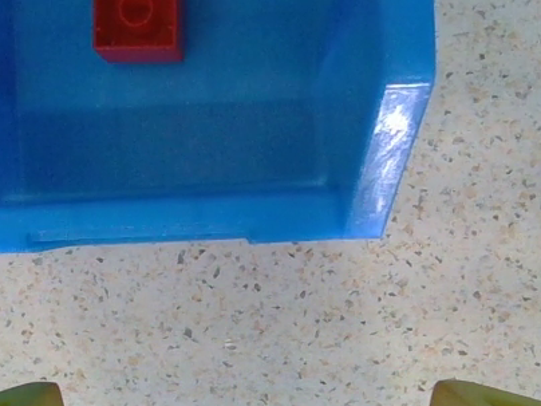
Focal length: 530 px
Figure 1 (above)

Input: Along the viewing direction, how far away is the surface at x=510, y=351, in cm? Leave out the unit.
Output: 21.9
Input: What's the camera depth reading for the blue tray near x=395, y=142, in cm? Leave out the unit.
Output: 12.3
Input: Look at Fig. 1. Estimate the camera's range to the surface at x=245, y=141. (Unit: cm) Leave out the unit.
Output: 21.5
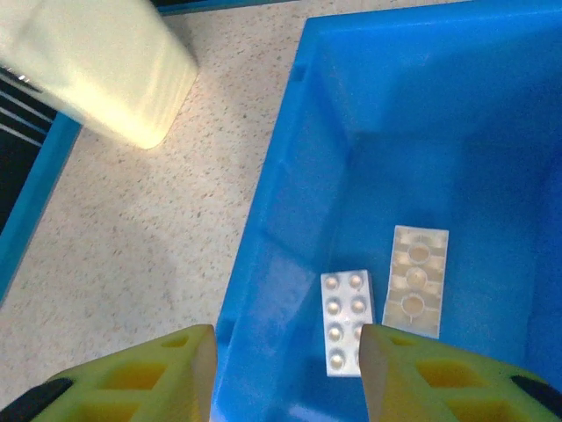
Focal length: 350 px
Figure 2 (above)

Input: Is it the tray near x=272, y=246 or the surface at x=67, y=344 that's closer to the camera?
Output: tray near x=272, y=246
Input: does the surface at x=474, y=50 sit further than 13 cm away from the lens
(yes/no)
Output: Yes.
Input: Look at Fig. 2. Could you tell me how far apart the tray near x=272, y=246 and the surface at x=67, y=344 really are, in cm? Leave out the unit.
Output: 27.9
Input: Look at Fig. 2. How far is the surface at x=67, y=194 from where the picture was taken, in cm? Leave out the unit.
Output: 40.0
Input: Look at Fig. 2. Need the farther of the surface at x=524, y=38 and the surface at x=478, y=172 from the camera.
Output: surface at x=478, y=172
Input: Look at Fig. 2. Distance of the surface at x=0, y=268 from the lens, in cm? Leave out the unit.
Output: 41.2
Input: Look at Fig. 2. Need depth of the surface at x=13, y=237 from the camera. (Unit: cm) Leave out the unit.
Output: 42.5
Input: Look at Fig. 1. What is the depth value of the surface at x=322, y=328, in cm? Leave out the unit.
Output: 21.9
